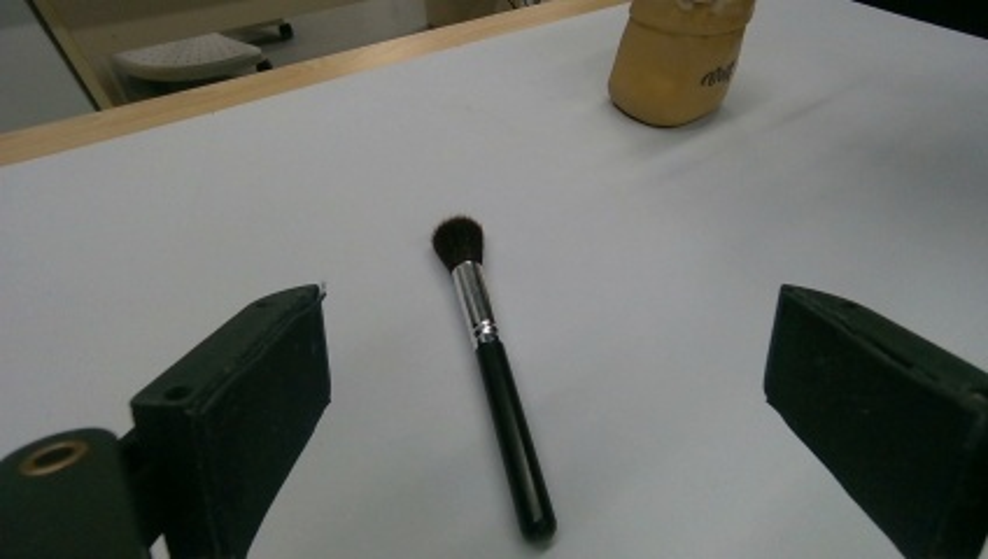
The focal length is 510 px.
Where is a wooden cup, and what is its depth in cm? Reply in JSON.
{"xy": [676, 71], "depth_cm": 31.0}
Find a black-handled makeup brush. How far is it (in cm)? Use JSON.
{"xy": [499, 390], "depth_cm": 19.0}
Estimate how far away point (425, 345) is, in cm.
21.5
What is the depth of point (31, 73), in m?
1.054
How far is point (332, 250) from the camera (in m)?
0.256
